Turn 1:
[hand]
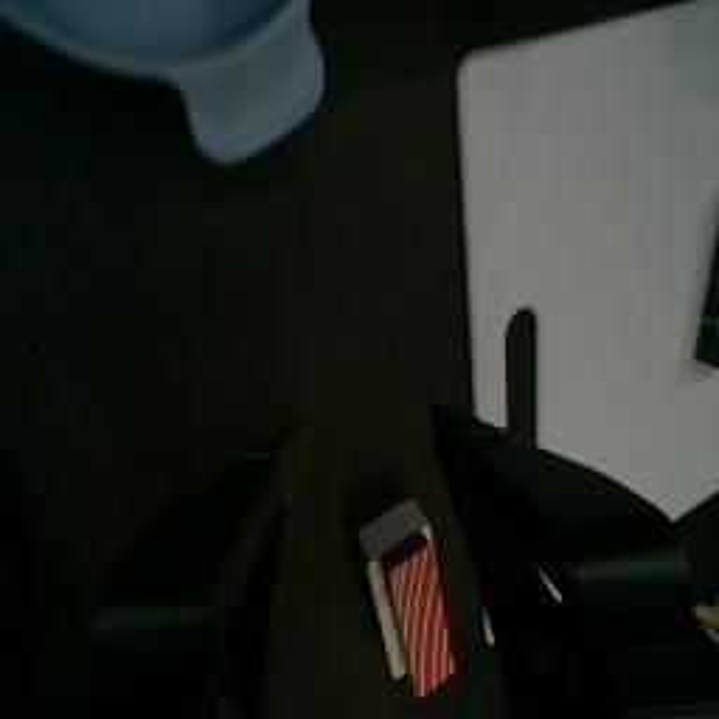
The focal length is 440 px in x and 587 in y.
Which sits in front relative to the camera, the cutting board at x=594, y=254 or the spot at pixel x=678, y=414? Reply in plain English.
The cutting board at x=594, y=254, I think.

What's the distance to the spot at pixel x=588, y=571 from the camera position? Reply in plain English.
Depth: 0.071 m.

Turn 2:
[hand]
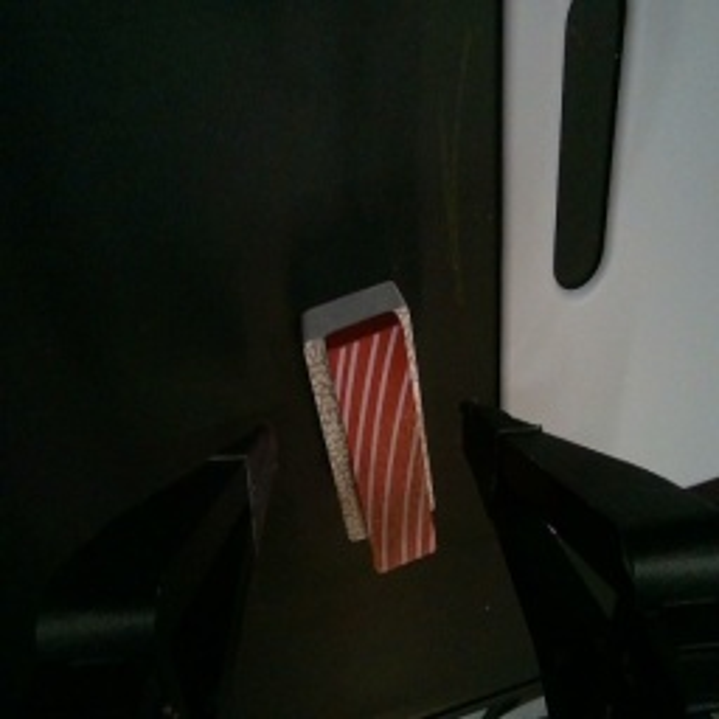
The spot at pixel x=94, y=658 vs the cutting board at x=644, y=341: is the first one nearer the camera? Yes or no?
Yes

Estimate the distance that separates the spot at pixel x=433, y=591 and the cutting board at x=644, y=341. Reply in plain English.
Roughly 0.128 m.

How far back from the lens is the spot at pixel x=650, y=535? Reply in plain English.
I'd estimate 0.073 m.

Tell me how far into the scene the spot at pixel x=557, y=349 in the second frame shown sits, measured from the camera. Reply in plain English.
Estimated at 0.177 m.

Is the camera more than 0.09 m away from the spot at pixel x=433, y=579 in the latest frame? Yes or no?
Yes

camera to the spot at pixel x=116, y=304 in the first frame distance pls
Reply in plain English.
That's 0.167 m.

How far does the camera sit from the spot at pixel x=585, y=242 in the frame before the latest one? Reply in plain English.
Roughly 0.232 m.

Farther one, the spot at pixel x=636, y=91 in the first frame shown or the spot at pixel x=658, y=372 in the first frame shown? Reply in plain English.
The spot at pixel x=658, y=372 in the first frame shown is further away.

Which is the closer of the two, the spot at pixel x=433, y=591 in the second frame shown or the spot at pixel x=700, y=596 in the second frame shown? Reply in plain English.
the spot at pixel x=700, y=596 in the second frame shown

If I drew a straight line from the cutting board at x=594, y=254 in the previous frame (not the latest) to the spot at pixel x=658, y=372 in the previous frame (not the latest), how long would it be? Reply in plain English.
The distance is about 0.092 m.

